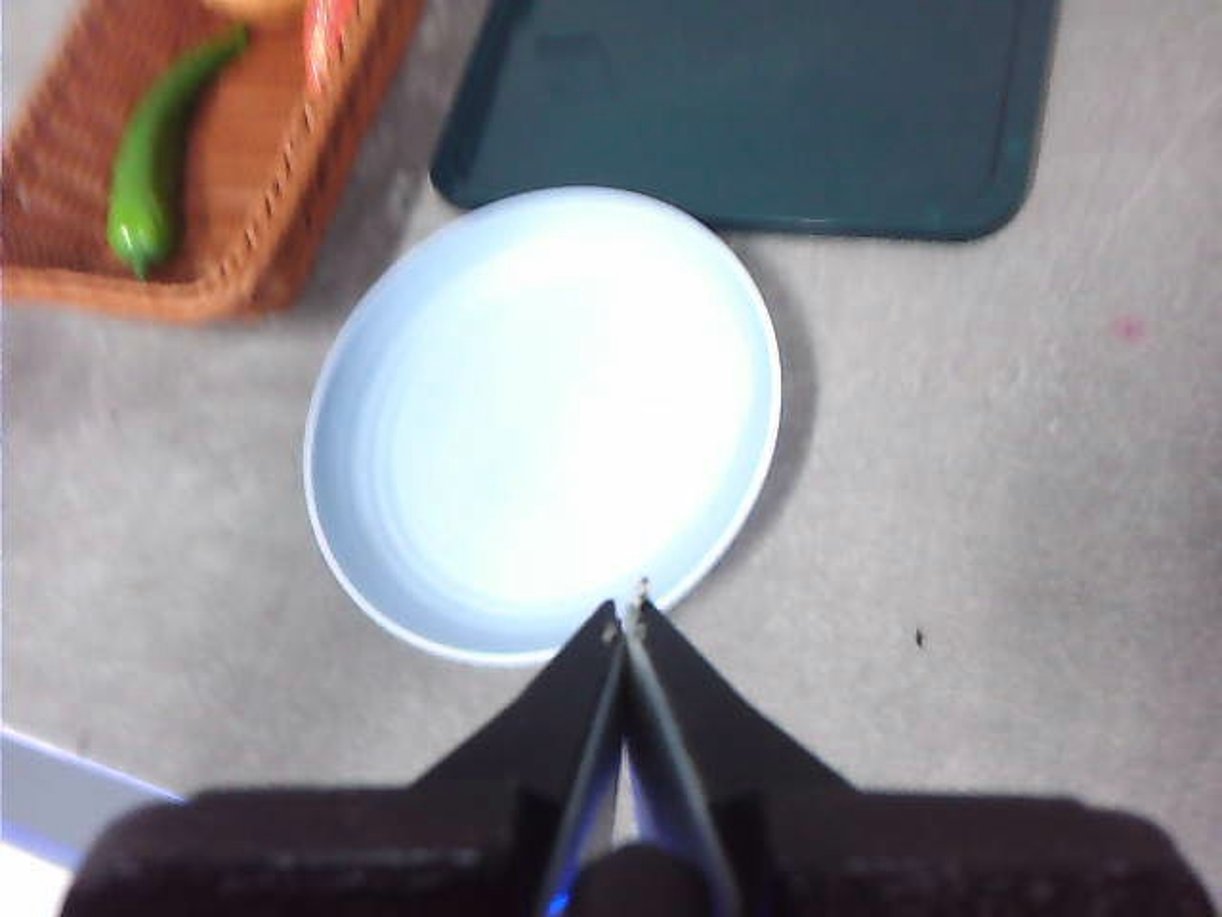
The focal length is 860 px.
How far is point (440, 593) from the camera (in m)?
0.35
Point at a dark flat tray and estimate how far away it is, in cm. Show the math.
Position in the image: (764, 106)
Opposite edges: (447, 121), (1041, 121)
Apparent size = 1041 − 447 = 594 px
Actual size ≈ 26.8 cm
Depth = focal length × actual size ÷ apparent size = 860 × 26.8 ÷ 594 = 38.8 cm
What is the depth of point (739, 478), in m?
0.33
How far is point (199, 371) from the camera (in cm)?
42.7
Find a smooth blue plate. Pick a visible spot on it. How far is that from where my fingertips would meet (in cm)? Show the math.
Where the fingertips would meet: pixel (633, 662), depth ≈ 12.3 cm
Smooth blue plate: pixel (537, 423), depth ≈ 36.2 cm
Ahead = object depth − fingertip depth = 36.2 − 12.3 = 23.9 cm
Right of the fingertips ≈ -3.8 cm
Down from the fingertips ≈ -4.3 cm
Total distance = √(ahead² + right² + down²) = √(23.9² + (-3.8)² + (-4.3)²) = 24.6 cm
